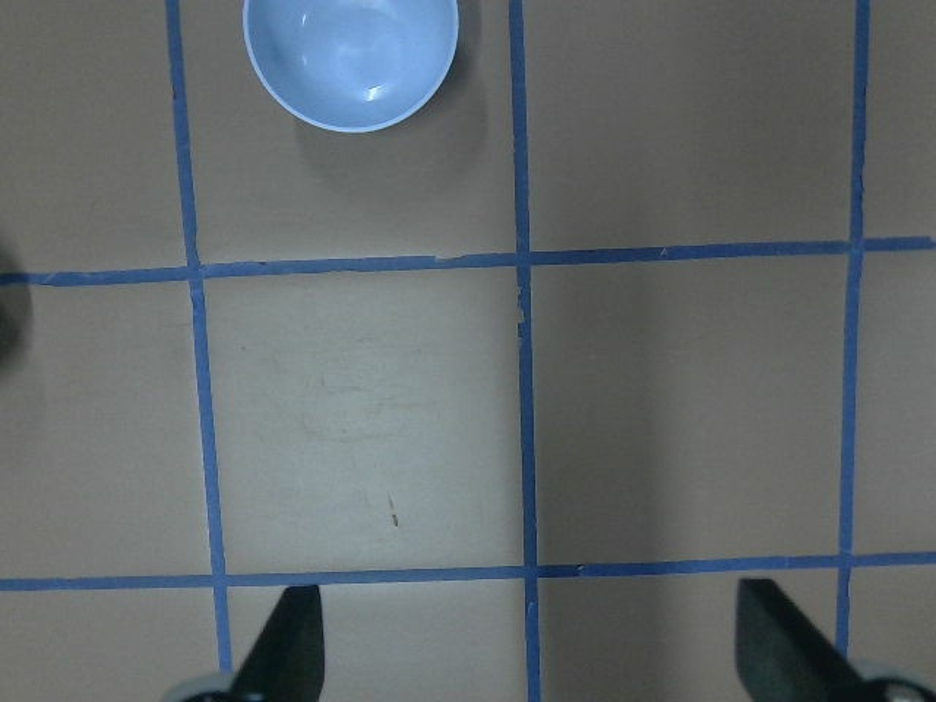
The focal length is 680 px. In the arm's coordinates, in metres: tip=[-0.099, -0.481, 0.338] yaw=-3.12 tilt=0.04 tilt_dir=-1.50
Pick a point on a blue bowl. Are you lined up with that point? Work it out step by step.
Blue bowl: at (348, 65)
Going straight down, the gripper lands at: (493, 394)
Gap right in the picture ≈ -0.097 m
Gap up in the picture ≈ 0.238 m
Picture right, in the arm's axes = (cos(yaw), sin(yaw)) = (cos(-3.12), sin(-3.12)) = (-1.000, -0.022)
Picture up, in the arm's axes = (-sin(yaw), cos(yaw)) = (0.022, -1.000)
Move = gap right × picture right + gap up × picture up = -0.097 × (-1.000, -0.022) + 0.238 × (0.022, -1.000) = (0.102, -0.236) m
New position = tip + move = (-0.099, -0.481) + (0.102, -0.236) = (0.003, -0.717) m
Distance to move = √(0.102² + (-0.236)²) = 0.257 m
Lined up (within 0.02 m)? 0.257 ≥ 0.02, so no
